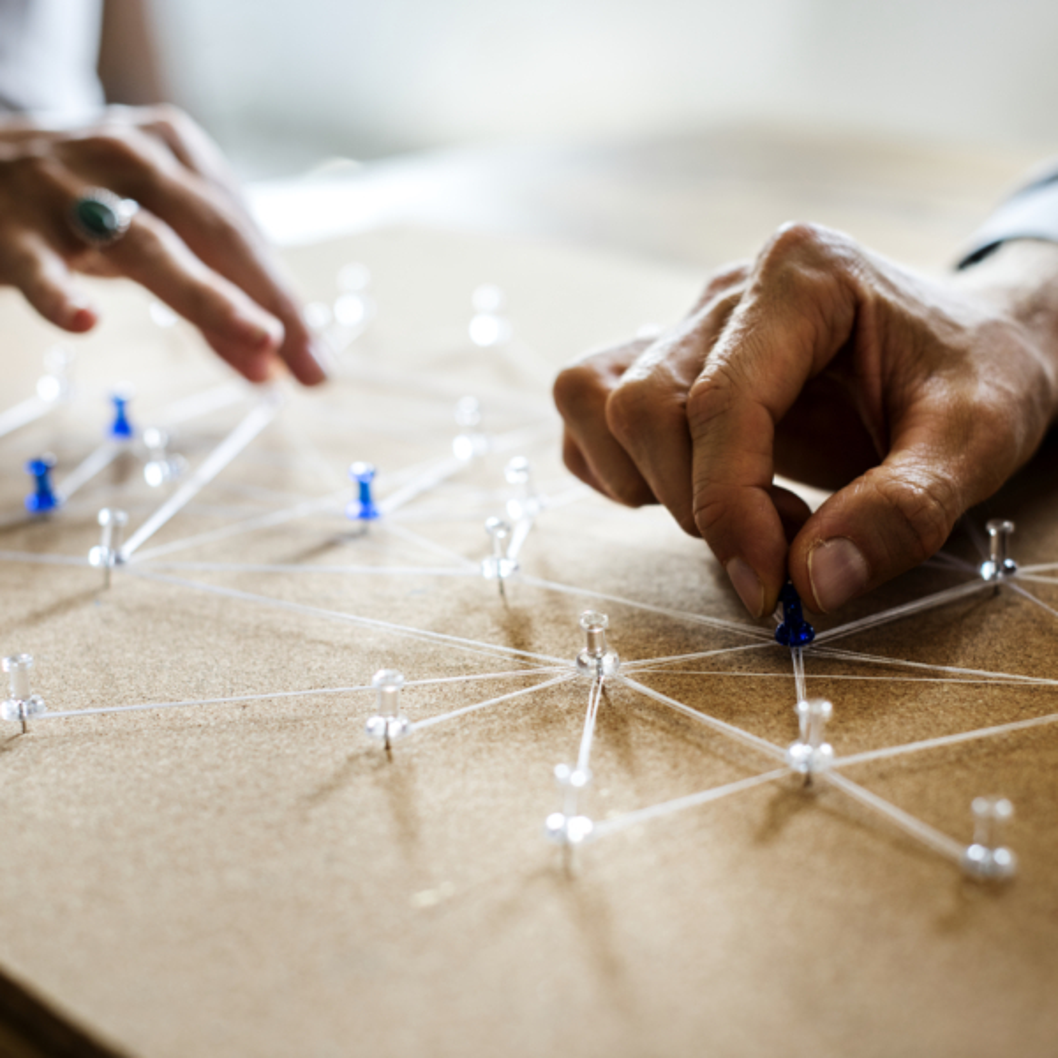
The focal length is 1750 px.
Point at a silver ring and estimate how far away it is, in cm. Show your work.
Pixel: (103, 216)
Edge pixels: (73, 223), (138, 208)
Apparent size = √((138 − 73)² + (223 − 208)²) = 67 px
Physical size ≈ 2.1 cm
Distance from the camera = focal length × physical size / apparent size = 1750 × 2.1 / 67 = 54.9 cm
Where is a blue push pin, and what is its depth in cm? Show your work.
Pixel: (792, 621)
Edge pixels: (787, 581), (796, 646)
Apparent size = √((796 − 787)² + (646 − 581)²) = 66 px
Physical size ≈ 1.4 cm
Distance from the camera = focal length × physical size / apparent size = 1750 × 1.4 / 66 = 37.1 cm
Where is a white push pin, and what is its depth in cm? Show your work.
Pixel: (990, 841)
Edge pixels: (990, 880), (991, 797)
Apparent size = √((991 − 990)² + (880 − 797)²) = 83 px
Physical size ≈ 1.5 cm
Distance from the camera = focal length × physical size / apparent size = 1750 × 1.5 / 83 = 31.6 cm
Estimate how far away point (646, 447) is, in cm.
40.3
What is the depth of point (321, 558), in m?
0.435
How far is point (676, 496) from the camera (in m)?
0.402
